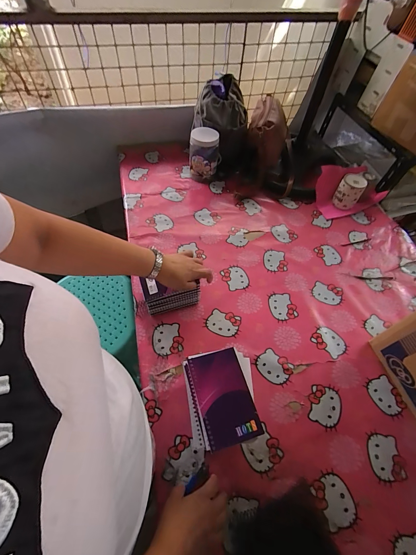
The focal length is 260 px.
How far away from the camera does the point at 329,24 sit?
0.925 metres

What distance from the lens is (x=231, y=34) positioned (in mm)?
885

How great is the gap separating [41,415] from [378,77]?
1.304 meters

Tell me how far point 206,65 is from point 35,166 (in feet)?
2.410

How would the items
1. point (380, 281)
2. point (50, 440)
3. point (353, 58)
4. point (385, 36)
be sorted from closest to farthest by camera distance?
point (50, 440) < point (380, 281) < point (385, 36) < point (353, 58)

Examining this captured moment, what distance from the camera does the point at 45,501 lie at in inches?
5.87

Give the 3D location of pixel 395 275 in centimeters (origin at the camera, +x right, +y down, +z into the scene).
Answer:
(55.8, -0.5, 77.5)

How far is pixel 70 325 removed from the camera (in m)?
0.223

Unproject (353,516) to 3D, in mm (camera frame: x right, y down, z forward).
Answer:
(262, 429, 468)

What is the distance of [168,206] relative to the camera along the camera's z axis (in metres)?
0.898

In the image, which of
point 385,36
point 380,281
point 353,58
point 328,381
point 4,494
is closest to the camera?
point 4,494

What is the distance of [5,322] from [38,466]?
0.093 metres

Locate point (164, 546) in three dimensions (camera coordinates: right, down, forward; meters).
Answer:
(-0.057, 0.350, 0.339)

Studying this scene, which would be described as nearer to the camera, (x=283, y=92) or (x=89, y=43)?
(x=89, y=43)

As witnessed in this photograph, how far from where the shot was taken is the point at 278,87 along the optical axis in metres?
1.069

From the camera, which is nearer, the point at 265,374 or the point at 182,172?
the point at 265,374

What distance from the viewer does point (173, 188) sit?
3.039 feet

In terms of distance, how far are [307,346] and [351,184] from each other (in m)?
0.587

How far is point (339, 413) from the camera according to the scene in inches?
22.19

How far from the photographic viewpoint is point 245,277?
2.443ft

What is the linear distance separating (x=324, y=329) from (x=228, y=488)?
0.412m

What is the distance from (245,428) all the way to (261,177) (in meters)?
0.845

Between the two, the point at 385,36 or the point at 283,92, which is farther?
the point at 283,92
